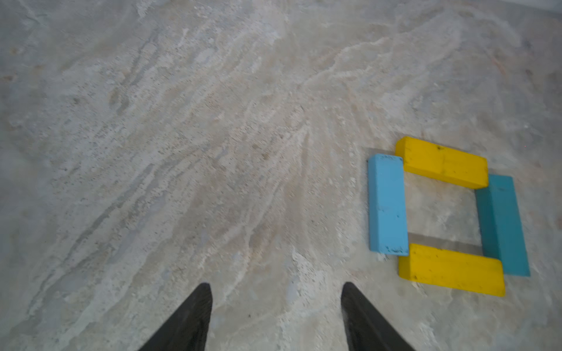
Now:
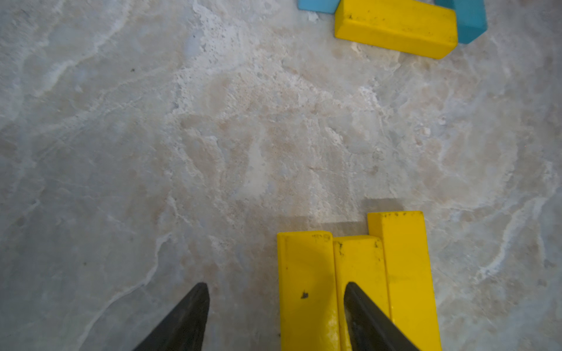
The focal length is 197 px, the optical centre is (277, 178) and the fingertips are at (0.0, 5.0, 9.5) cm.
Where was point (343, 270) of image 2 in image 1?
out of view
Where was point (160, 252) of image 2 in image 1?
out of view
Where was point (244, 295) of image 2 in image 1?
out of view
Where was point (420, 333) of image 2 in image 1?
out of view
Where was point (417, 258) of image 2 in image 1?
out of view
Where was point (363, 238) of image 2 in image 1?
out of view
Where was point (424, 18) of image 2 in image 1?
[475, 272]
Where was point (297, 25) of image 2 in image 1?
[369, 265]
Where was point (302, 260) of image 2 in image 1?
out of view
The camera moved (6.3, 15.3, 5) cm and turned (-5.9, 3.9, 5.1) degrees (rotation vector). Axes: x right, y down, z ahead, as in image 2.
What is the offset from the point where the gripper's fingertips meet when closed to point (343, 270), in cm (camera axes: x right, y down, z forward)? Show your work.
Same point in image 1: out of view, so can't triangulate
Depth ≈ 10.9 cm
Right of the camera ≈ 3.7 cm
Down from the camera ≈ 4.8 cm
From the fingertips = (right, down, depth) − fingertips = (3.7, 4.8, 10.9) − (0.0, 5.0, 9.5) = (3.7, -0.2, 1.4) cm
If I closed now, would that point be between the fingertips? maybe
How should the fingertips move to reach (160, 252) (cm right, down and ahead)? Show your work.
Same point in image 1: out of view, so can't triangulate
Depth ≈ 10.9 cm
Right of the camera ≈ -6.5 cm
Down from the camera ≈ 3.8 cm
From the fingertips = (right, down, depth) − fingertips = (-6.5, 3.8, 10.9) − (0.0, 5.0, 9.5) = (-6.5, -1.2, 1.4) cm
If I closed now, would that point be between the fingertips? no
